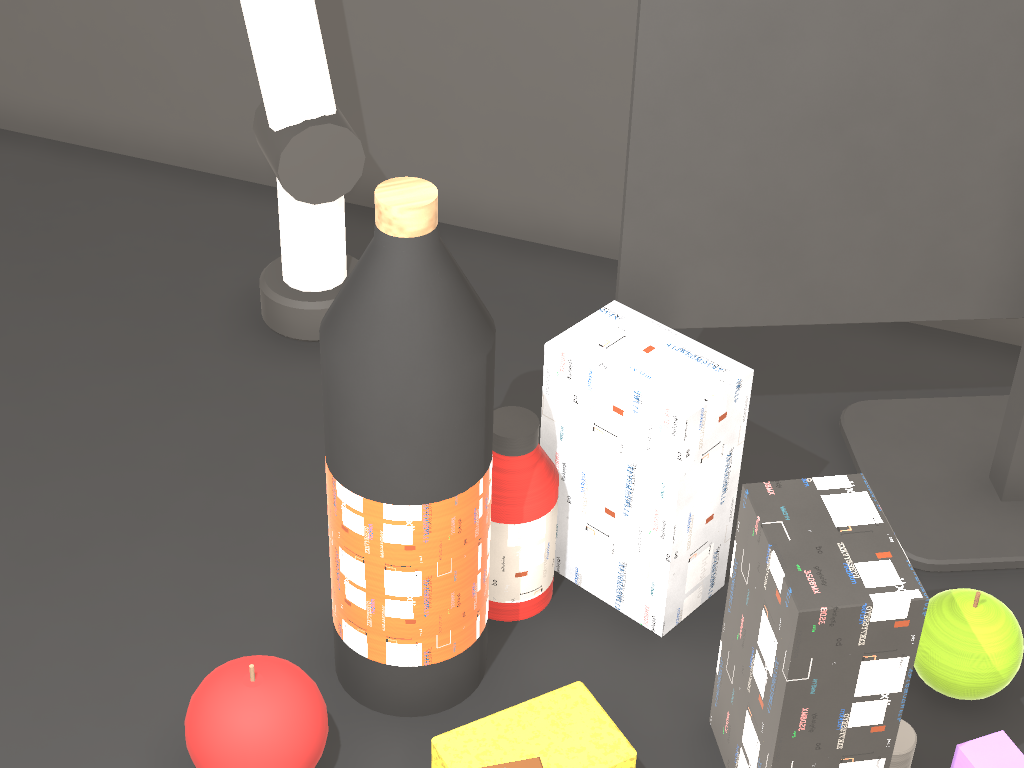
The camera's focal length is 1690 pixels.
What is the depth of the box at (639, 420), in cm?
103.7
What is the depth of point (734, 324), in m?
1.02
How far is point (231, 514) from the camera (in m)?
1.08
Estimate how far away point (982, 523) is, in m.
1.08
